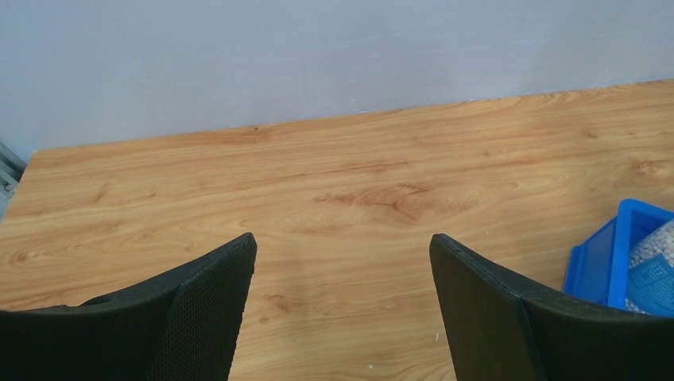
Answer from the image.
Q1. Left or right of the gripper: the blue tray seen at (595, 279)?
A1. Right

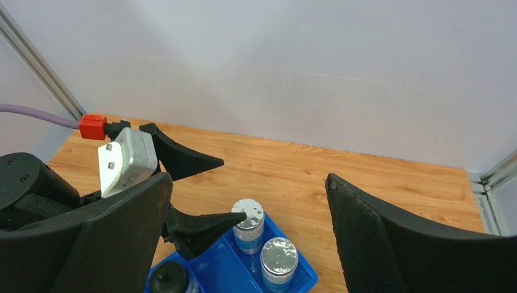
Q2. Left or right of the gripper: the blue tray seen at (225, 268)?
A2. Left

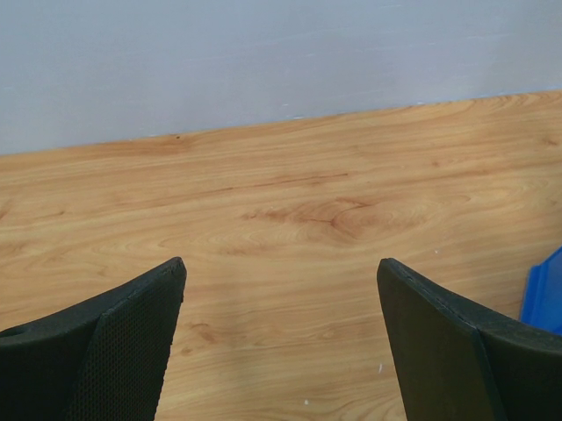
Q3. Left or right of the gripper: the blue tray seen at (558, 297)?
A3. Right

